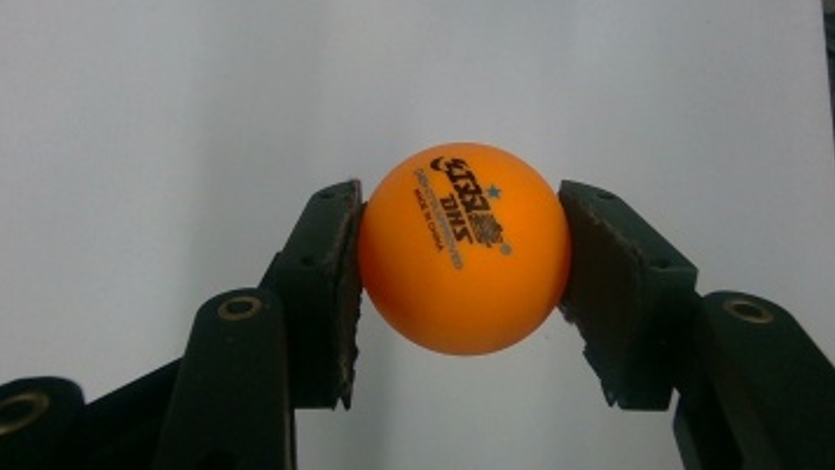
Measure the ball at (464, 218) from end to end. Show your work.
Real span ~ 3.1 cm
Opposite edges: (464, 143), (464, 354)
Span in pixels = 354 - 143 = 211 px
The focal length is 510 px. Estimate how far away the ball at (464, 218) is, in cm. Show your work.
Distance = focal length * real span / span in pixels = 510 * 3.1 / 211 = 7.5 cm
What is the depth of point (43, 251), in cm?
26.7
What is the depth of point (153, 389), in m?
0.064
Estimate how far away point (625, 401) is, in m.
0.074
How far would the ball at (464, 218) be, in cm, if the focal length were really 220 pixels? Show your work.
Distance = focal length * real span / span in pixels = 220 * 3.1 / 211 = 3.2 cm
